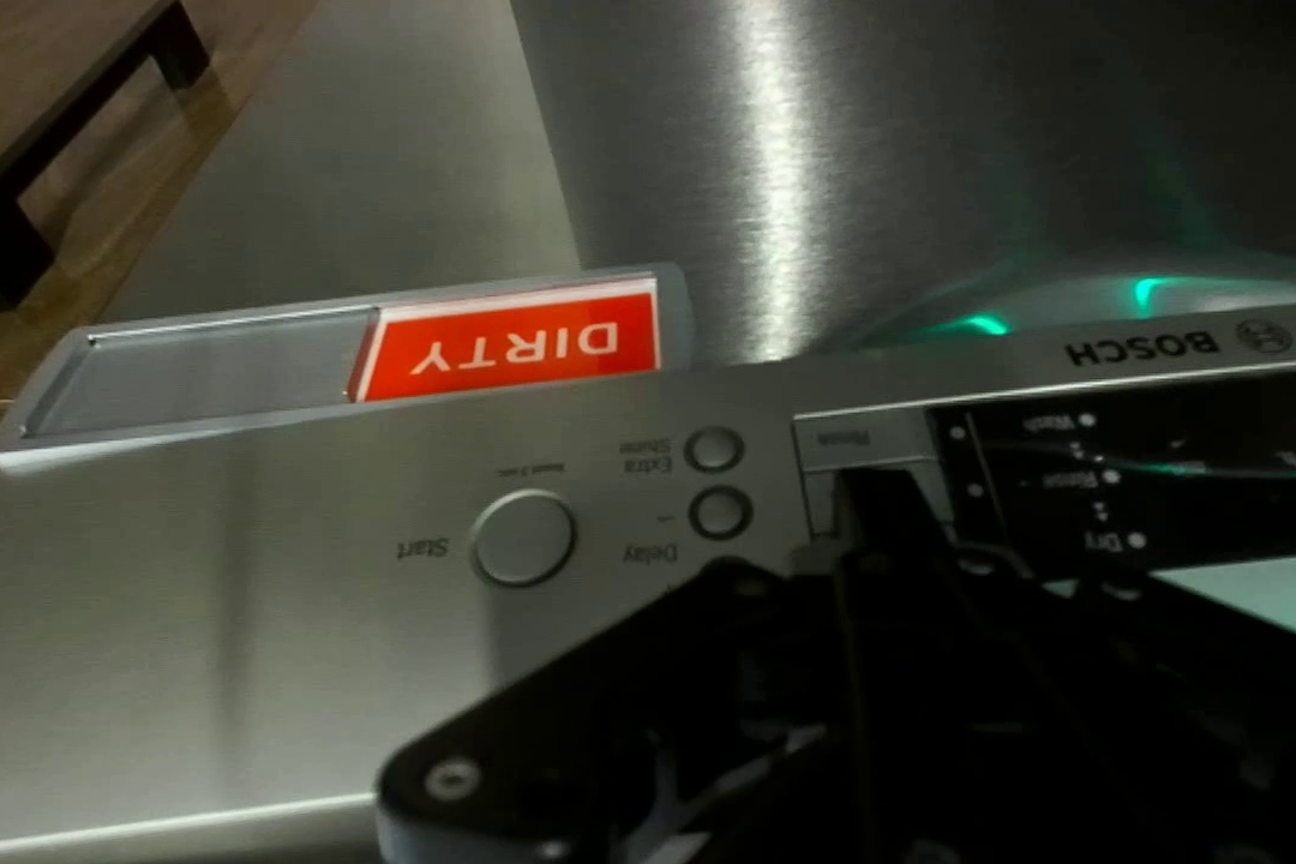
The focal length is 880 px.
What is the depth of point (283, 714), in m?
0.168
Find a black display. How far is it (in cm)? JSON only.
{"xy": [1210, 456], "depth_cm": 18.6}
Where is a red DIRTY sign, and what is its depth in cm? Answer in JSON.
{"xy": [508, 343], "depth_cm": 23.7}
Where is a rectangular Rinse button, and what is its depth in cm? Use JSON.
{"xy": [863, 439], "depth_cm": 19.3}
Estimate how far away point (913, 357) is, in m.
0.206
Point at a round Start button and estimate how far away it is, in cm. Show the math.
Position in the image: (522, 538)
Edges: (470, 544), (578, 533)
Size in pixels = sqrt((578 - 470)^2 + (544 - 533)^2) = 109 px
True size: about 2.3 cm
Depth = focal length * true size / size in pixels = 880 * 2.3 / 109 = 18.6 cm
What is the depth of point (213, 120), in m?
0.422
